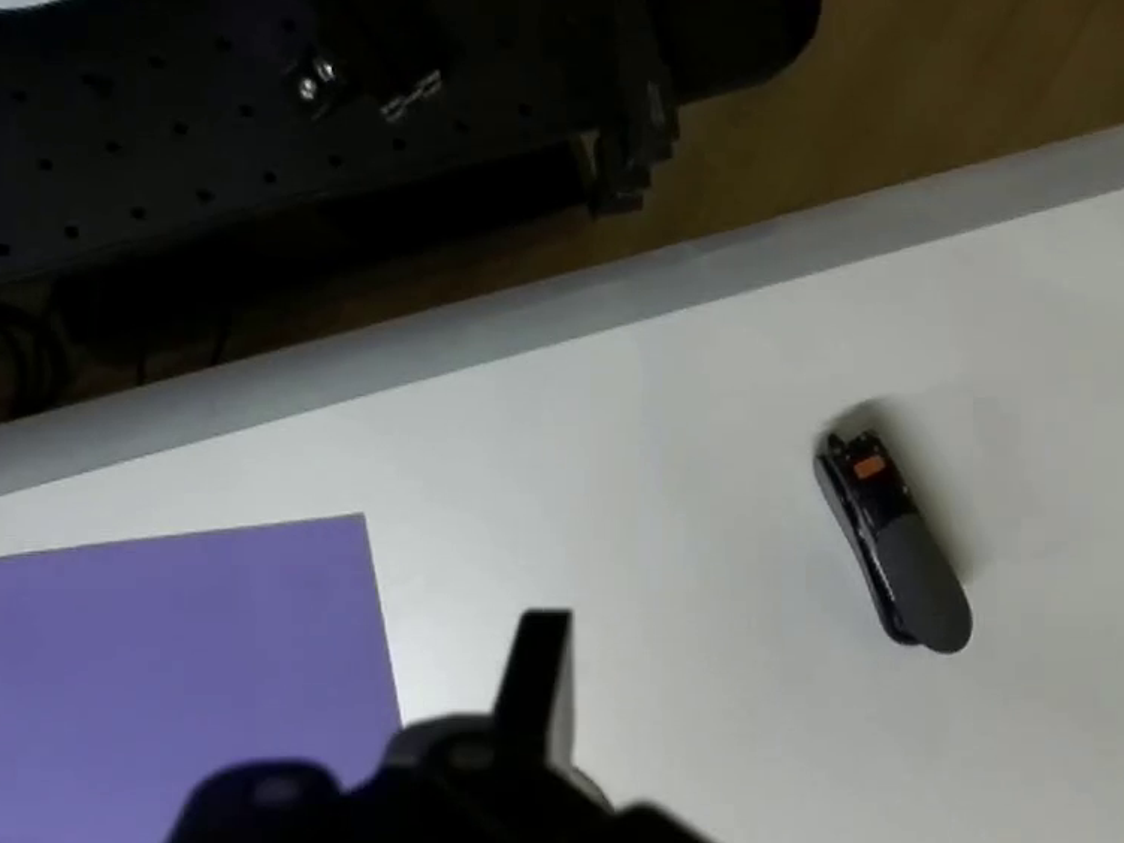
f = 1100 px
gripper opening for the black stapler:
41 millimeters
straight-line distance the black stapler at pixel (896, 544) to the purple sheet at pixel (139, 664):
406 millimeters
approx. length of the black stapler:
126 millimeters
